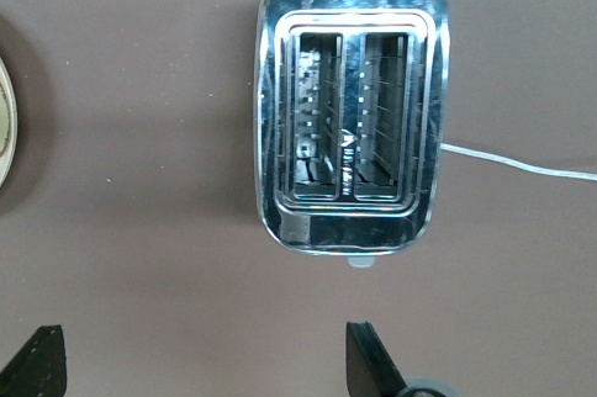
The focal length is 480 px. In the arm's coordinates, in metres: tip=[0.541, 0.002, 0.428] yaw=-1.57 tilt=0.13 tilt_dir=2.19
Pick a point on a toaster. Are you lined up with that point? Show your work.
Toaster: at (353, 138)
Going straight down, the gripper lands at: (253, 171)
Offset right in the image: about 0.084 m
Offset up in the image: about 0.028 m
Image right, in the arm's axes = (cos(yaw), sin(yaw)) = (cos(-1.57), sin(-1.57)) = (0.001, -1.000)
Image up, in the arm's axes = (-sin(yaw), cos(yaw)) = (1.000, 0.001)
Move = offset right * image right + offset up * image up = 0.084 * (0.001, -1.000) + 0.028 * (1.000, 0.001) = (0.028, -0.084) m
Goal = tip + move = (0.541, 0.002) + (0.028, -0.084) = (0.569, -0.082) m
Length of the move = sqrt(0.028^2 + (-0.084)^2) = 0.089 m
Lined up (within 0.02 m)? 0.089 >= 0.02, so no
